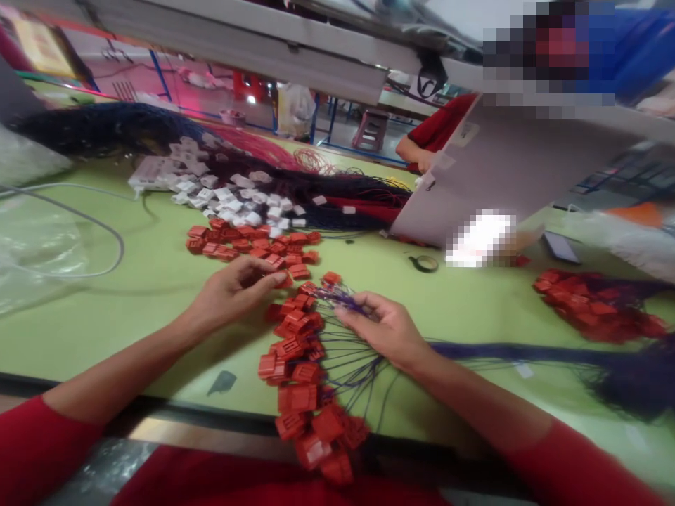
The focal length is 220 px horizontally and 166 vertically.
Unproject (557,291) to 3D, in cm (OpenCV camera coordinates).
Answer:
(44.1, 10.2, 42.3)

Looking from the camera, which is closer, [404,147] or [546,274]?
[546,274]

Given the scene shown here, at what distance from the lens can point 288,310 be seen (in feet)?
0.99

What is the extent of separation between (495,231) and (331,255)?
35.4 cm

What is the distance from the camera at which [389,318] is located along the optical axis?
0.25m

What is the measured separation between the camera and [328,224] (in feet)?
1.66

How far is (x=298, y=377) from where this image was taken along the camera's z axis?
25.6cm

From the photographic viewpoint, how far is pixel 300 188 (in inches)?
19.99

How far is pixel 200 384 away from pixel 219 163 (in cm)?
49.6

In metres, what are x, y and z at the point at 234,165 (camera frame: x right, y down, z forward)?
(-0.212, -0.241, 0.476)

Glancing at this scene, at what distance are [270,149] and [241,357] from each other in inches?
30.21

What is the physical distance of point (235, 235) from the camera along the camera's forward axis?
42.0 cm

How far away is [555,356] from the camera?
1.160ft

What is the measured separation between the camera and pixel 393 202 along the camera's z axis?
1.638 ft

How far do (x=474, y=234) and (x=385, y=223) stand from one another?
7.48 inches

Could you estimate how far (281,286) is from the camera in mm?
308

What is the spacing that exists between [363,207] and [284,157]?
391mm

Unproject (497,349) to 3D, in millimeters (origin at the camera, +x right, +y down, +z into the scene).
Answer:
(261, 209, 351)

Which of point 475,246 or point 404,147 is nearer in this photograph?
point 475,246

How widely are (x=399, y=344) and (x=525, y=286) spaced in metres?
0.44
